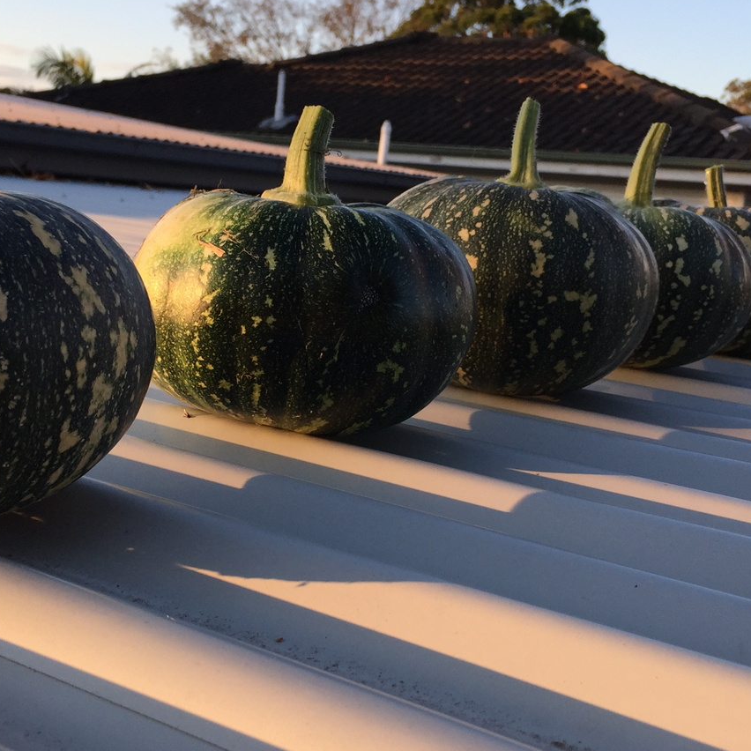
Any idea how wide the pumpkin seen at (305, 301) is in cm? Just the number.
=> 22.5
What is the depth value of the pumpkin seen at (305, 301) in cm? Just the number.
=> 95.2
